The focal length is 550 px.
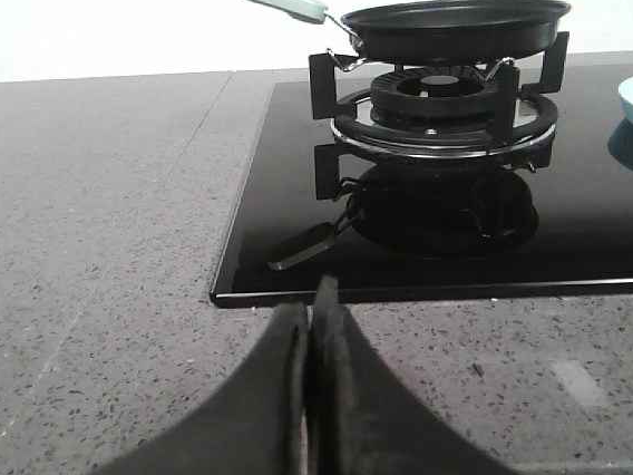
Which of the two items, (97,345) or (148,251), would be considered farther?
(148,251)

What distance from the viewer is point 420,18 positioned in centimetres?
48.0

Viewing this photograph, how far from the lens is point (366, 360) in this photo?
0.306ft

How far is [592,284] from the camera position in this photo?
0.806 ft

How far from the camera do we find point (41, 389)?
0.687 ft

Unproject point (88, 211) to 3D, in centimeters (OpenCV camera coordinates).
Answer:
(-14.4, -1.7, 34.7)

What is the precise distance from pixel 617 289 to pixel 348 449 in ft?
0.713

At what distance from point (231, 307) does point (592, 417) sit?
147 millimetres

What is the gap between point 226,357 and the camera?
21.9 cm

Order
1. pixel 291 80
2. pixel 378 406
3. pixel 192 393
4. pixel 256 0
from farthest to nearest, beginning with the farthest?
pixel 291 80, pixel 256 0, pixel 192 393, pixel 378 406

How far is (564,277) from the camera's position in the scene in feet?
0.823

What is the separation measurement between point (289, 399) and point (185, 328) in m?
0.165

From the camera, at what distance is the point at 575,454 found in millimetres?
172

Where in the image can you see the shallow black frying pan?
(457,27)

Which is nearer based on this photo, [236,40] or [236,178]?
[236,178]

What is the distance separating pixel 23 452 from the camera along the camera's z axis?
18.5 centimetres

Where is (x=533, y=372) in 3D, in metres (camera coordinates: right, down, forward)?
(0.079, 0.050, 0.203)

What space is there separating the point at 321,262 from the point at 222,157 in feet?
0.593
